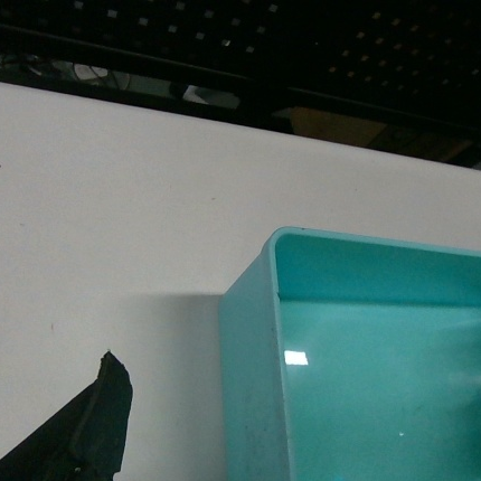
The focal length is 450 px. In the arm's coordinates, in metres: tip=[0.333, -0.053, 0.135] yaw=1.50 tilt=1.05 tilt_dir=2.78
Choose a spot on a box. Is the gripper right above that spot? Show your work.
Box: at (368, 347)
Where the gripper would land: (149, 453)
Gap right in the picture ≈ 0.163 m
Gap up in the picture ≈ 0.083 m
Picture right, in the arm's axes = (cos(yaw), sin(yaw)) = (cos(1.50), sin(1.50)) = (0.071, 0.997)
Picture up, in the arm's axes = (-sin(yaw), cos(yaw)) = (-0.997, 0.071)
Move = gap right · picture right + gap up · picture up = 0.163 · (0.071, 0.997) + 0.083 · (-0.997, 0.071) = (-0.071, 0.168) m
Goal = tip + move = (0.333, -0.053) + (-0.071, 0.168) = (0.262, 0.115) m
Length of the move = √((-0.071)² + 0.168²) = 0.182 m
Lined up (within 0.02 m)? 0.182 ≥ 0.02, so no
